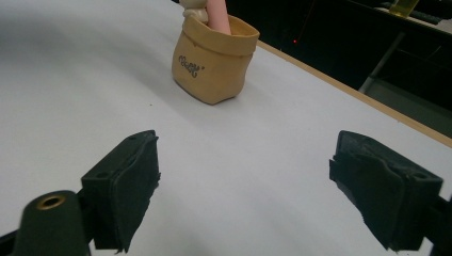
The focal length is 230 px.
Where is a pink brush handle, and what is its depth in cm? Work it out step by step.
Position in the image: (216, 12)
Edges: (208, 17), (228, 16)
Size in the image = sqrt((228 - 208)^2 + (17 - 16)^2) = 20 px
Real size ≈ 2.1 cm
Depth = focal length * real size / size in the image = 230 * 2.1 / 20 = 24.1 cm
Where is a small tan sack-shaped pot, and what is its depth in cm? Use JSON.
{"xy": [212, 56], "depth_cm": 21.8}
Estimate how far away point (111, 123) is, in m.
0.193
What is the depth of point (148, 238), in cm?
12.9
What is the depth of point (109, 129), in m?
0.187
